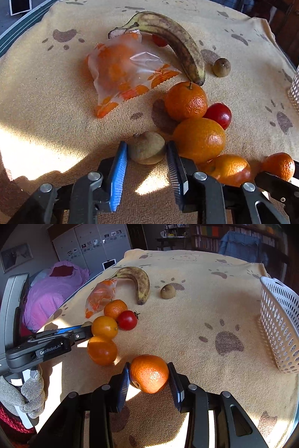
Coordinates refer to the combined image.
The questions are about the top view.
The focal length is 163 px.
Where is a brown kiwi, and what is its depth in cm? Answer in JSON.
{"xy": [147, 151], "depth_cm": 11.2}
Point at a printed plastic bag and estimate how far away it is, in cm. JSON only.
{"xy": [122, 72], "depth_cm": 13.0}
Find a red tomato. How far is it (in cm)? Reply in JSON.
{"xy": [219, 115], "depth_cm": 14.0}
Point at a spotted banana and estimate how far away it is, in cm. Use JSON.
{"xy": [175, 40], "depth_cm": 19.0}
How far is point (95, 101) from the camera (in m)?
0.154
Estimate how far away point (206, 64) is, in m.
0.223
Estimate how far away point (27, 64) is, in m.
0.165
